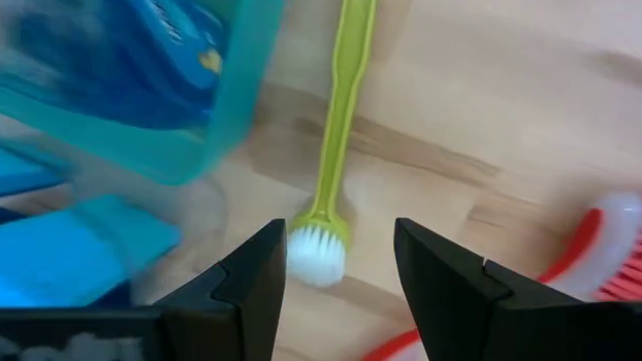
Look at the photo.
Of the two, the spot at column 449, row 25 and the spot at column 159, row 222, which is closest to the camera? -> spot at column 449, row 25
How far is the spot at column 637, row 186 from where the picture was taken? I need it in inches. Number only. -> 7.3
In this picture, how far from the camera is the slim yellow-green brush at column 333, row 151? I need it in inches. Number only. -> 7.6
